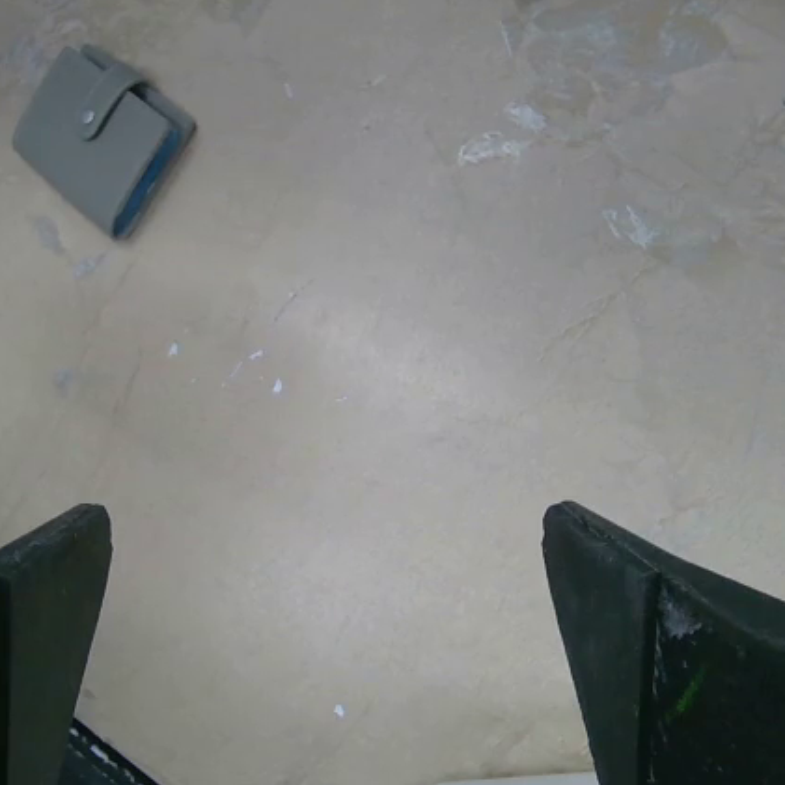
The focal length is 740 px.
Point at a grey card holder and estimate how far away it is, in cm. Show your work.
Pixel: (101, 135)
Opposite edges: (62, 195), (139, 74)
Apparent span = sqrt((139 - 62)^2 + (195 - 74)^2) = 143 px
Physical span: about 8.2 cm
Depth = focal length * physical span / apparent span = 740 * 8.2 / 143 = 42.4 cm
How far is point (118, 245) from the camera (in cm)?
43.0
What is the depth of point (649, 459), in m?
0.303
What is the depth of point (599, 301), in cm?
31.3
